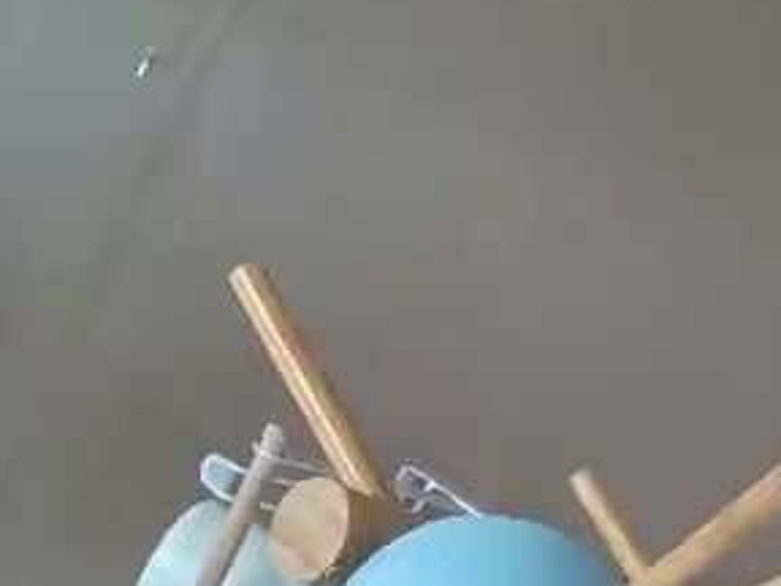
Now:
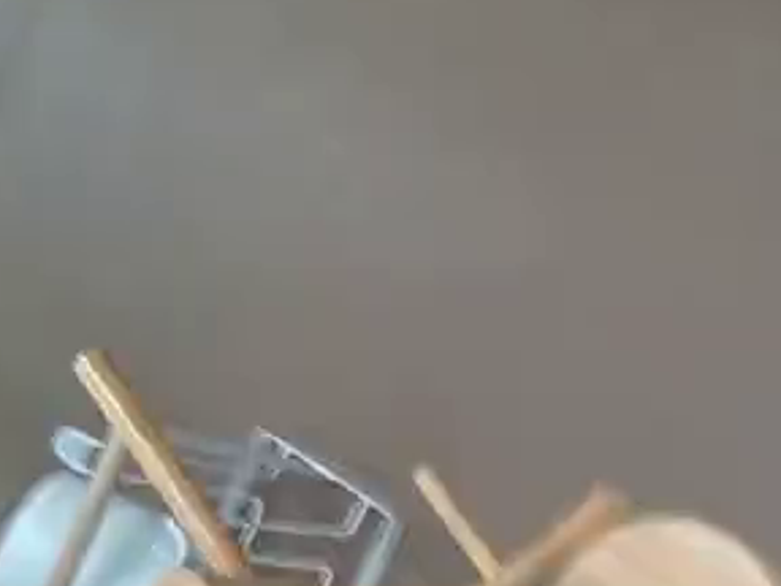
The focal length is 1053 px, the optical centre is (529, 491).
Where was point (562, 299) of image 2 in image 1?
[726, 331]
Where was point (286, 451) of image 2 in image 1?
[429, 485]
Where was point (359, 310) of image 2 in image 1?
[512, 343]
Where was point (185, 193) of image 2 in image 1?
[345, 229]
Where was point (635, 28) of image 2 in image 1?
out of view
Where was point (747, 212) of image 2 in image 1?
out of view
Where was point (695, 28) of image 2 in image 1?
out of view
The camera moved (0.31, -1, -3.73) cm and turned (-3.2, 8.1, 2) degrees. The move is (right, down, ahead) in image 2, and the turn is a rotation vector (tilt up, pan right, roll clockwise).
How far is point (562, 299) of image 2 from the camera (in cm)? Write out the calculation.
Match in image 1: (726, 331)
Lens distortion: small
With the camera's turn undone = (726, 331) rotated by (3.2, -8.1, -2) degrees = (569, 269)
Disparity in y = 269 - 299 = -30 px
Pixels from centre = 269 - 491 = -222 px
Depth = (focal length * move down - pixels from centre * move ahead) / disparity = (1053 * (-1) - (-222) * (-3.73)) / (-30) = (-1053 - 828.06) / (-30) = -1881.06 / (-30) = 62.7 cm
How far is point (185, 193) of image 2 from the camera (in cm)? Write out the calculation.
Match in image 1: (345, 229)
Lens distortion: small
With the camera's turn undone = (345, 229) rotated by (3.2, -8.1, -2) degrees = (172, 164)
Disparity in y = 164 - 193 = -29 px
Pixels from centre = 164 - 491 = -327 px
Depth = (focal length * move down - pixels from centre * move ahead) / disparity = (1053 * (-1) - (-327) * (-3.73)) / (-29) = (-1053 - 1219.71) / (-29) = -2272.71 / (-29) = 78.4 cm
